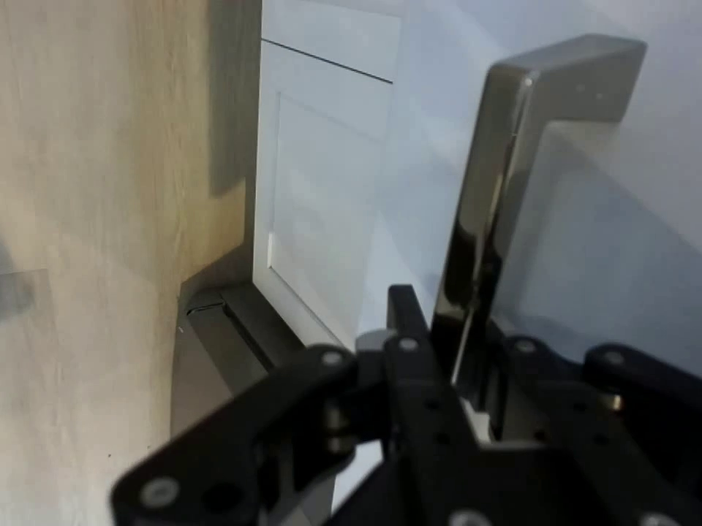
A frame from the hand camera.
In the real scene, pixel (502, 359) and pixel (330, 421) are separated by 4.2 centimetres, point to point.
In the real scene, pixel (42, 402) and pixel (153, 185) are separated by 43.4 centimetres, point to point.
In the real scene, pixel (451, 306) and pixel (368, 123) are separated by 44.1 centimetres, point to point.
The range from the camera to pixel (153, 185) is 84.4 centimetres.
The scene depth at pixel (451, 306) is 13.7 centimetres.
From the lens, pixel (197, 185) is about 88.3 centimetres away.
In the depth comparison of pixel (330, 421) and pixel (368, 123), the closer one is pixel (330, 421).
From the lens, pixel (42, 402) is about 91.2 centimetres away.
